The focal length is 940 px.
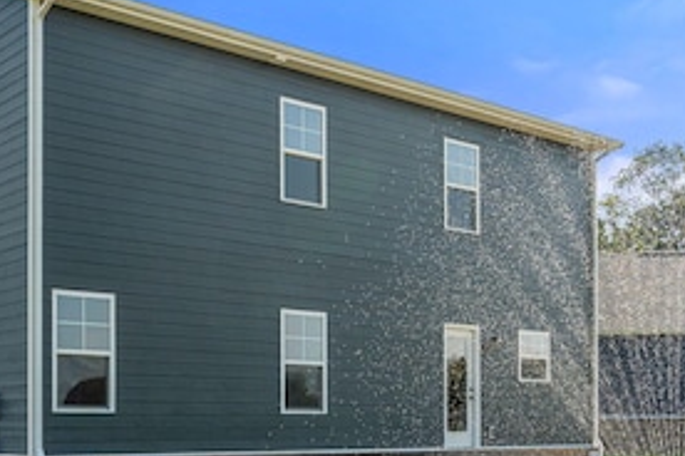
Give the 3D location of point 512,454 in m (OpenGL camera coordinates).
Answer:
(2.49, -3.37, -14.11)

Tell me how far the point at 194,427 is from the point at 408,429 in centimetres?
359

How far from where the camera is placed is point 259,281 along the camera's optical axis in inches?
446

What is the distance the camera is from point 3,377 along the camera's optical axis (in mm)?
9354

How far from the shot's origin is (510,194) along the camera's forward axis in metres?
14.9

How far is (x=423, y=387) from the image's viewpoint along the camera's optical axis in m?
13.1

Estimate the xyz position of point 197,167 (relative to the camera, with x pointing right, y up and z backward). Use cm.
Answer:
(-169, 70, -1089)

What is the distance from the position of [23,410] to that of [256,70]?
16.7ft

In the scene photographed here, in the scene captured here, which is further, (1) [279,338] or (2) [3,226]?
(1) [279,338]

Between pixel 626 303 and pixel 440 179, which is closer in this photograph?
pixel 440 179

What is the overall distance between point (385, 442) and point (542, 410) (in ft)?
11.3

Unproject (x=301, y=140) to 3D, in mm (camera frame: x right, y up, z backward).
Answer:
(-546, 1100, -12160)

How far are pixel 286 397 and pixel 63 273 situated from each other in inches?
132

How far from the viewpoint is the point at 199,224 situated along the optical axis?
10.8 metres

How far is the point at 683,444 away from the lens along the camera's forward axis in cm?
2550

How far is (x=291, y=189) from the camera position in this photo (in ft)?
39.3

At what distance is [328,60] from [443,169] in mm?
2707

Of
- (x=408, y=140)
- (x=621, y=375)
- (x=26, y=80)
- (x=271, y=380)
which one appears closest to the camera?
(x=26, y=80)

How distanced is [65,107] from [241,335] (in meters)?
3.32

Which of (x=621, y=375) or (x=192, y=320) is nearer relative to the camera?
(x=192, y=320)

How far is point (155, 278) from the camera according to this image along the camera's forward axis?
10243mm

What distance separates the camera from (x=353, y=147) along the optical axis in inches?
502

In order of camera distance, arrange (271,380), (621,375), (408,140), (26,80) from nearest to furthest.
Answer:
(26,80) < (271,380) < (408,140) < (621,375)
